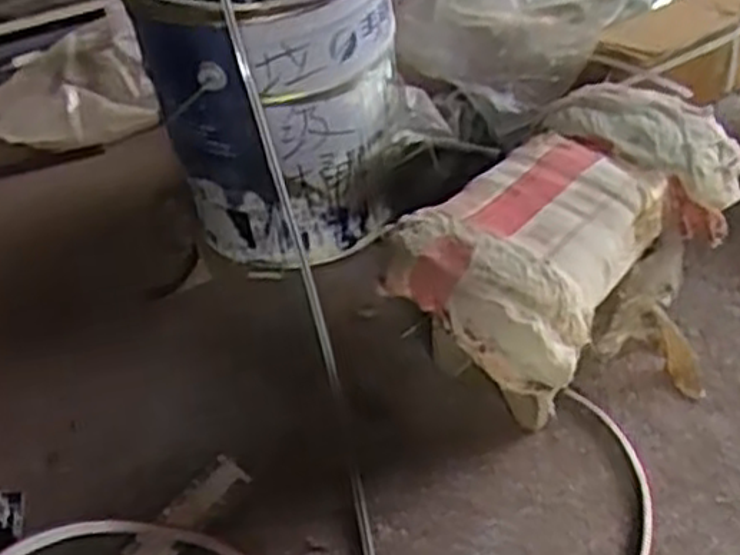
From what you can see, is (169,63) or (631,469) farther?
(169,63)

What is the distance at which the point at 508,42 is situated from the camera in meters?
1.11

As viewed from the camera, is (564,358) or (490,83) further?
(490,83)

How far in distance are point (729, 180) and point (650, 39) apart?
0.22 metres

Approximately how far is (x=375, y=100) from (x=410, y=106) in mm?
46

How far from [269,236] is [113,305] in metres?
0.22

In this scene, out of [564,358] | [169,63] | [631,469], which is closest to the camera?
[564,358]

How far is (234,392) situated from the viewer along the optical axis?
102.7 cm

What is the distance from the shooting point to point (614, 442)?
3.007 feet

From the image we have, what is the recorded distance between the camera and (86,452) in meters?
1.02

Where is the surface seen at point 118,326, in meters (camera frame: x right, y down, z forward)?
(-0.302, 0.059, 1.160)

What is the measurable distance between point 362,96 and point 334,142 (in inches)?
2.34

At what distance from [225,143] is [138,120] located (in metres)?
0.37

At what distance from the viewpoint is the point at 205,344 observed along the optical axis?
1.11m

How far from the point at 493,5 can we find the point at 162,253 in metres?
0.53

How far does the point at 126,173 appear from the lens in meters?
1.34

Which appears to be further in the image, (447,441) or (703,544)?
(447,441)

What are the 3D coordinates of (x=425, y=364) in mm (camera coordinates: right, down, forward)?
(60, 93, 1021)

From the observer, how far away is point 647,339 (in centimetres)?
100.5

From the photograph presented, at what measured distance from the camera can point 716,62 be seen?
1272mm

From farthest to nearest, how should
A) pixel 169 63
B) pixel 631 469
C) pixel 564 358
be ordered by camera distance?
pixel 169 63 > pixel 631 469 > pixel 564 358

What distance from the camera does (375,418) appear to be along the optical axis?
39.39 inches

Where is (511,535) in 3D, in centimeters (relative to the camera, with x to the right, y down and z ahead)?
(12.9, 23.5, 86.7)
